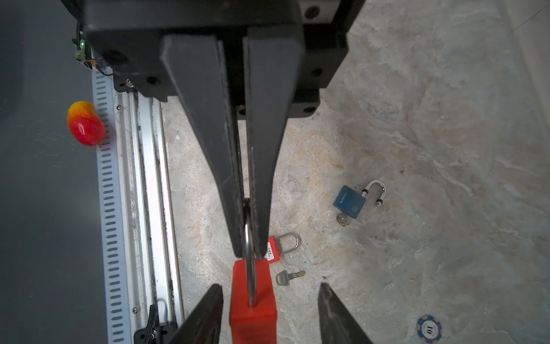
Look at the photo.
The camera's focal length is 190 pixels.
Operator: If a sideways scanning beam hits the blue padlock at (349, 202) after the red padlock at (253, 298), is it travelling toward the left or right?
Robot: right
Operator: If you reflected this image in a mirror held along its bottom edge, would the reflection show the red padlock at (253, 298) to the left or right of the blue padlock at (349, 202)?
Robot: left
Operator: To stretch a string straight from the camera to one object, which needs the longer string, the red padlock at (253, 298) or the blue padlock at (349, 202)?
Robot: the blue padlock
